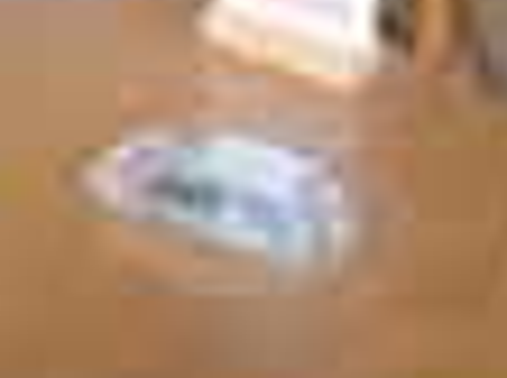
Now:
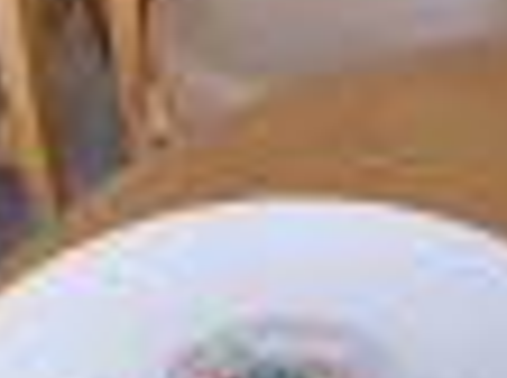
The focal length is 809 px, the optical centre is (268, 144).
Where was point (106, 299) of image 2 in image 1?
out of view
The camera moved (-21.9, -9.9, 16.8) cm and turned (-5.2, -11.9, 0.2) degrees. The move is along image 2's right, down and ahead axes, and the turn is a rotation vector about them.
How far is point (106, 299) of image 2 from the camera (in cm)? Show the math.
Same point in image 1: out of view, so can't triangulate
Depth by eye ~ 26.5 cm
